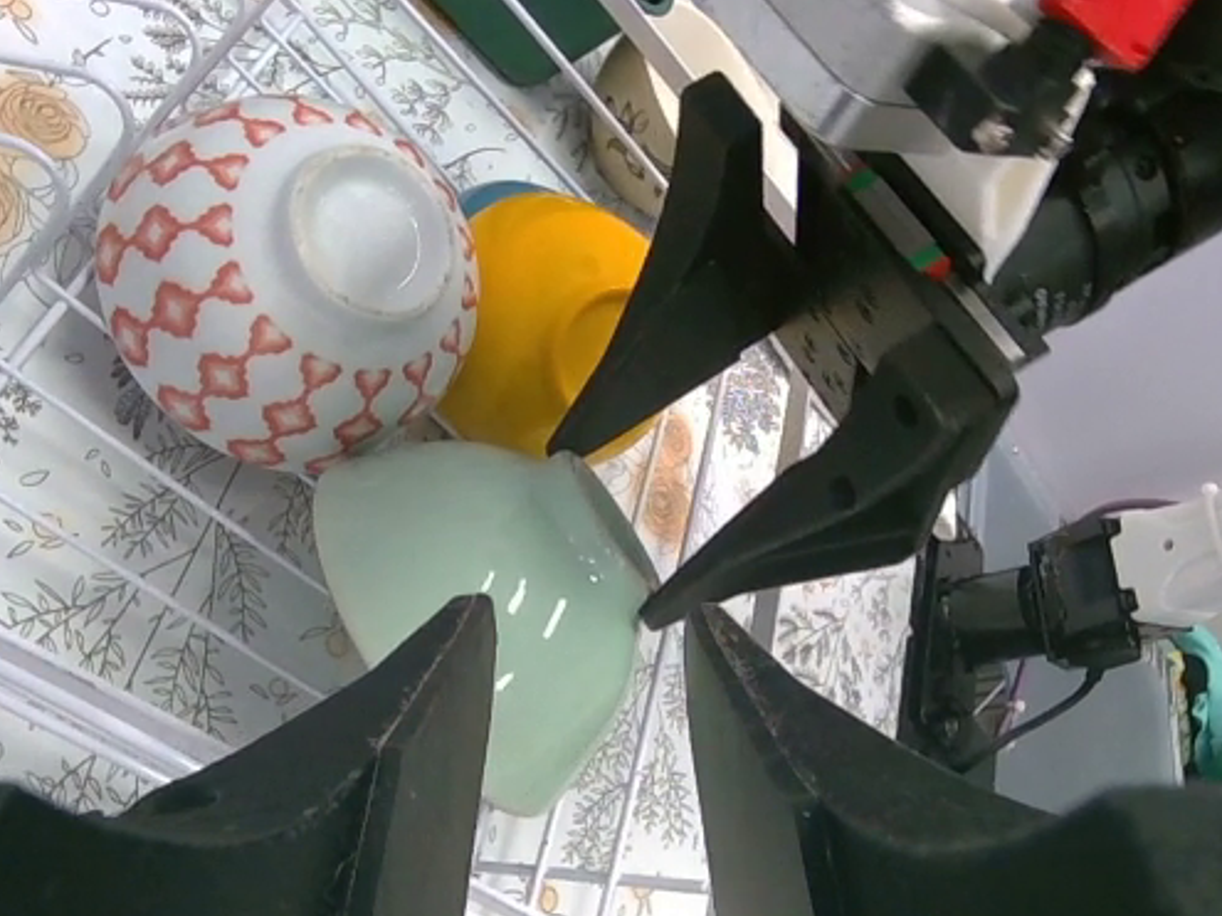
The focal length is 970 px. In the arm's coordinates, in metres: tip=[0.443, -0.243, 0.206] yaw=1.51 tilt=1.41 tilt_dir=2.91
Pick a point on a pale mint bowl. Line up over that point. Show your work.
Pale mint bowl: pixel (425, 524)
Spot straight below the gripper: (120, 772)
Gap right in the picture ≈ 0.030 m
Gap up in the picture ≈ 0.055 m
Picture right, in the arm's axes = (cos(yaw), sin(yaw)) = (cos(1.51), sin(1.51)) = (0.061, 0.998)
Picture up, in the arm's axes = (-sin(yaw), cos(yaw)) = (-0.998, 0.061)
Move = gap right · picture right + gap up · picture up = 0.030 · (0.061, 0.998) + 0.055 · (-0.998, 0.061) = (-0.053, 0.033) m
New position = tip + move = (0.443, -0.243) + (-0.053, 0.033) = (0.390, -0.210) m
Length of the move = √((-0.053)² + 0.033²) = 0.062 m
Lined up to begin with (within 0.02 m)? 0.062 ≥ 0.02, so no
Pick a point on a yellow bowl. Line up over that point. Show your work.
Yellow bowl: pixel (556, 258)
Spot straight below the gripper: (120, 772)
Gap right in the picture ≈ 0.080 m
Gap up in the picture ≈ 0.178 m
Picture right, in the arm's axes = (cos(yaw), sin(yaw)) = (cos(1.51), sin(1.51)) = (0.061, 0.998)
Picture up, in the arm's axes = (-sin(yaw), cos(yaw)) = (-0.998, 0.061)
Move = gap right · picture right + gap up · picture up = 0.080 · (0.061, 0.998) + 0.178 · (-0.998, 0.061) = (-0.173, 0.091) m
New position = tip + move = (0.443, -0.243) + (-0.173, 0.091) = (0.270, -0.152) m
Length of the move = √((-0.173)² + 0.091²) = 0.195 m
Lined up to begin with (within 0.02 m)? 0.195 ≥ 0.02, so no
